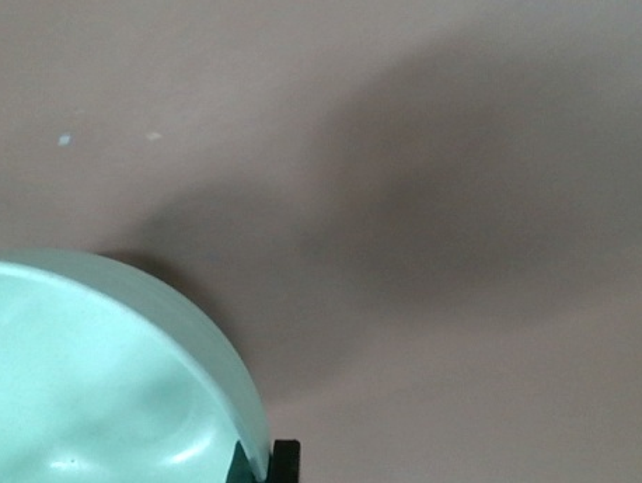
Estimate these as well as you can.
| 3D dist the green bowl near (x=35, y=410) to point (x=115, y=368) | 30 mm |
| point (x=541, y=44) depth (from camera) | 212 mm |
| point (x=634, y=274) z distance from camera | 234 mm |
